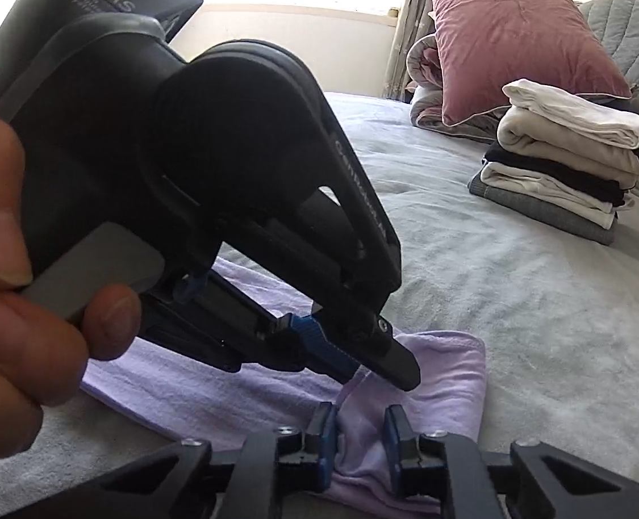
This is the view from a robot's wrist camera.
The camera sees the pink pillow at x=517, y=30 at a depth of 71.7 centimetres.
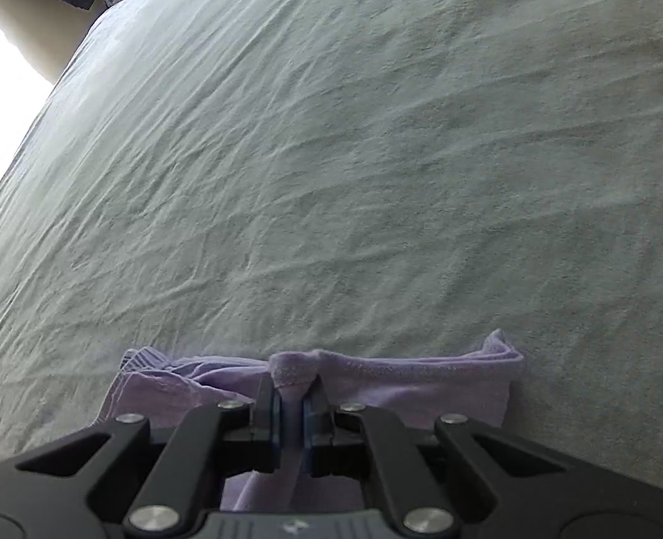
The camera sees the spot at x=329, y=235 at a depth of 29.7 centimetres.
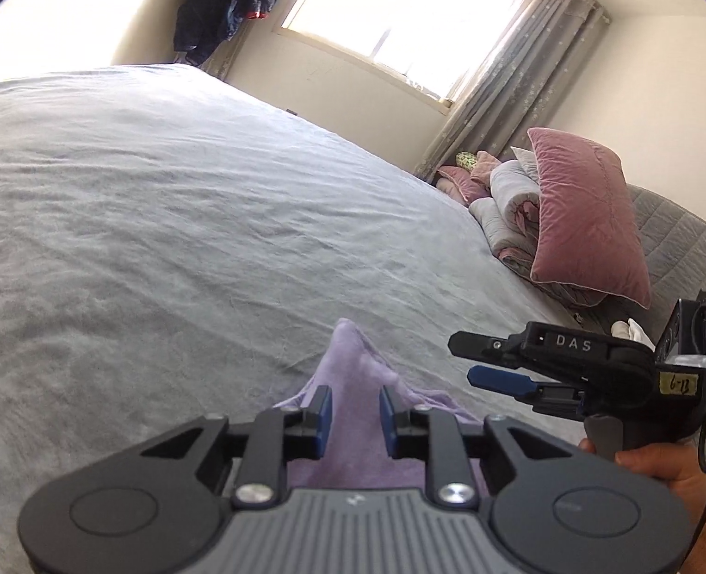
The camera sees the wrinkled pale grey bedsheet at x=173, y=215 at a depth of 33.4 centimetres.
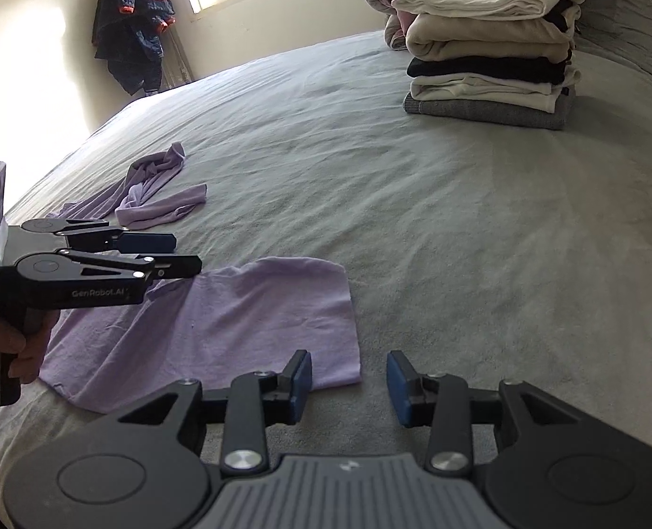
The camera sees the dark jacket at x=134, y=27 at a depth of 177.7 centimetres.
